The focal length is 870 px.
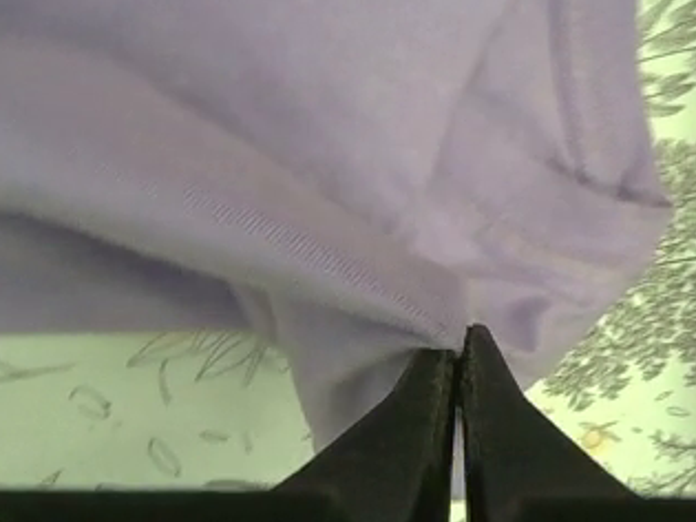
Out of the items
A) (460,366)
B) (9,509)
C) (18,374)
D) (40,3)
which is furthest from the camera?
(18,374)

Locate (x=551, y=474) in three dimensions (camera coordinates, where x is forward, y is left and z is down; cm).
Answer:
(8.3, -2.0, 2.1)

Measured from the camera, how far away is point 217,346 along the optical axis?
0.761 ft

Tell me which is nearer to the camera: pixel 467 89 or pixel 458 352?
pixel 458 352

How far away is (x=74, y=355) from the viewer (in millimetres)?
223

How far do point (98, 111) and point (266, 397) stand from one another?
87 millimetres

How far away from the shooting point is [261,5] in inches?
8.16

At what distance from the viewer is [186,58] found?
0.206 meters

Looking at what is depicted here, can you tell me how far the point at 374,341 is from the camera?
162 mm

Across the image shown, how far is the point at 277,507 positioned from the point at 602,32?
0.220 meters

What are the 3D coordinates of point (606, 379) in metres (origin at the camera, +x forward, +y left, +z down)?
(0.270, -0.082, 0.038)

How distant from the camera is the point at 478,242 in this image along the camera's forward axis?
0.780ft

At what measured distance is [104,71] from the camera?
20.5cm

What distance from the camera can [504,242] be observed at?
0.239 meters

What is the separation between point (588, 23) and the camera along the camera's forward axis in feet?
0.749

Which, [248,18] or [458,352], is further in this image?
[248,18]

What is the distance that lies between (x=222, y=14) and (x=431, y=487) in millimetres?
151

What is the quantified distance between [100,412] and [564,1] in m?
0.160

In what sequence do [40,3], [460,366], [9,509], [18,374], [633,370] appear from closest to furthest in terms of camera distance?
[9,509] < [460,366] < [40,3] < [18,374] < [633,370]

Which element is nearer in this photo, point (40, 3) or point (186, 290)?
point (40, 3)

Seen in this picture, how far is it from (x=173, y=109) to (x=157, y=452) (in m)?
0.090

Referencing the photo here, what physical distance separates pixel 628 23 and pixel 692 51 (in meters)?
0.026

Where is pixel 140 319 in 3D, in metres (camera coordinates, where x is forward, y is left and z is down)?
(0.223, 0.050, 0.014)
